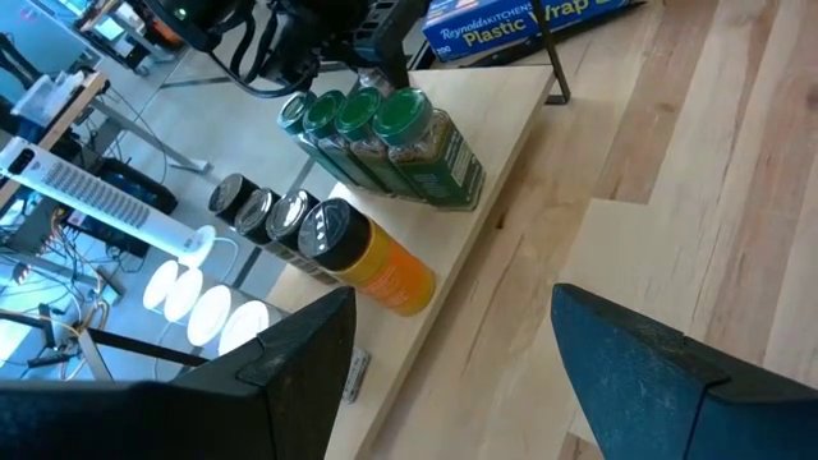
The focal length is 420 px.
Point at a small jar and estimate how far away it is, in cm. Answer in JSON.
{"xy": [320, 116], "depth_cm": 34.6}
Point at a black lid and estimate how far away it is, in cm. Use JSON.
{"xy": [336, 229], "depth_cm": 25.8}
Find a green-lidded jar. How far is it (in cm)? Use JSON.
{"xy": [432, 157], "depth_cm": 29.9}
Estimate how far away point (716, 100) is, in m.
0.332
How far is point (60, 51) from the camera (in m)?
4.647
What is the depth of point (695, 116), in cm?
33.5
